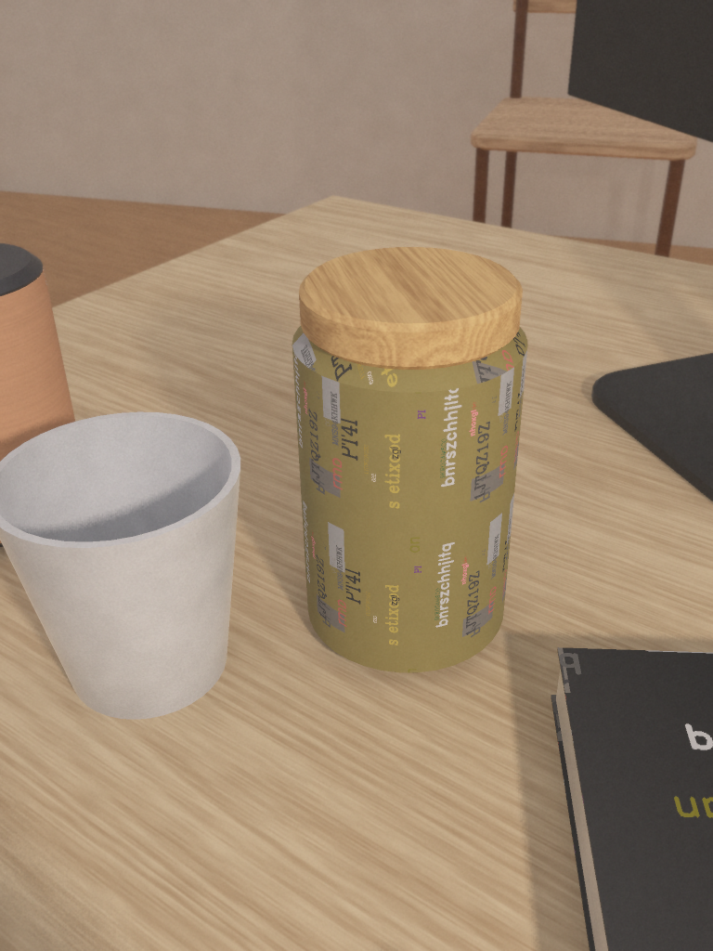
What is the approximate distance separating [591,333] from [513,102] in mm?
1697

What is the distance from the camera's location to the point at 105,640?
30.0 cm

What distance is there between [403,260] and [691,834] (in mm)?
199

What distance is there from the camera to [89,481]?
345mm

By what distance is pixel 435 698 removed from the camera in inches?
13.19

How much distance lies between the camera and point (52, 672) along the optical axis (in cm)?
35.0

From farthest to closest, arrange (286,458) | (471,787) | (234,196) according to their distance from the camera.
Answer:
(234,196) → (286,458) → (471,787)

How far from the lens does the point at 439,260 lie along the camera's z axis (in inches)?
12.39

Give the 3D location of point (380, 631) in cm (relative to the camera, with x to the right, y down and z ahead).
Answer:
(0.8, 5.6, 32.9)

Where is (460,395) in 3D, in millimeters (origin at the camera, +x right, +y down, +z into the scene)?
(31, -24, 279)

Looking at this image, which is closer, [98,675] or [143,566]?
[143,566]

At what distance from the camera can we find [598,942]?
0.822ft

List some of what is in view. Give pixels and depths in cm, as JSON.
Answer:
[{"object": "cup", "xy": [138, 590], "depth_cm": 28.7}]

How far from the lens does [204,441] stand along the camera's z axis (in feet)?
1.096

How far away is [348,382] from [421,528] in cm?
5.6

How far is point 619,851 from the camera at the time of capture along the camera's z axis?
254 mm

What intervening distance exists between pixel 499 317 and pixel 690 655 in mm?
137

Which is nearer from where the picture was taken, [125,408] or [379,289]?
[379,289]
